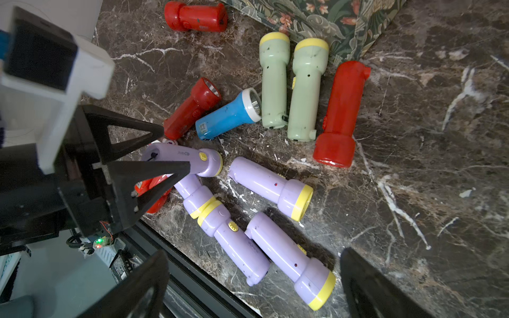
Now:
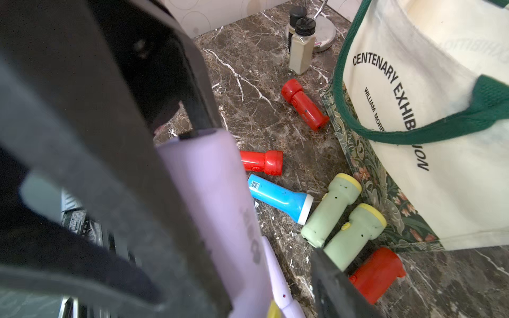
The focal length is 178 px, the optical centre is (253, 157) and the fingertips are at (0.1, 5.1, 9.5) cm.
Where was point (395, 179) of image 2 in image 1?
out of view
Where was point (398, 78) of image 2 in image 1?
out of view
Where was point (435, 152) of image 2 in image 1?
out of view
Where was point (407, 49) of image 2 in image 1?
out of view
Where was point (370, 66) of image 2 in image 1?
out of view
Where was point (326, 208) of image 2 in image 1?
[268, 85]
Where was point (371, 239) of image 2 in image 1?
[321, 71]
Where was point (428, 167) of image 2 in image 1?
out of view
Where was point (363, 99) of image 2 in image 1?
out of view
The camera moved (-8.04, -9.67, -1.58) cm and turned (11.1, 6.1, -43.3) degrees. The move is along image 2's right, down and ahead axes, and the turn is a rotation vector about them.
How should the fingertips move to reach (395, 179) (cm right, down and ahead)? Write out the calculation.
Same point in image 1: out of view, so can't triangulate
Depth by eye ≈ 23.8 cm
Right of the camera ≈ 19.0 cm
Down from the camera ≈ 2.7 cm
Offset = (right, down, depth) − fingertips = (19.0, 2.7, 23.8) − (0.1, 5.1, 9.5) = (18.9, -2.4, 14.3) cm
Would the fingertips close on that exact spot? no
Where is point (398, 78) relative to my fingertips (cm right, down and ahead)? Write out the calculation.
Same point in image 1: out of view, so can't triangulate
Depth by eye ≈ 19.4 cm
Right of the camera ≈ 15.8 cm
Down from the camera ≈ -8.1 cm
Offset = (right, down, depth) − fingertips = (15.8, -8.1, 19.4) − (0.1, 5.1, 9.5) = (15.7, -13.2, 9.9) cm
Would the fingertips close on that exact spot? no
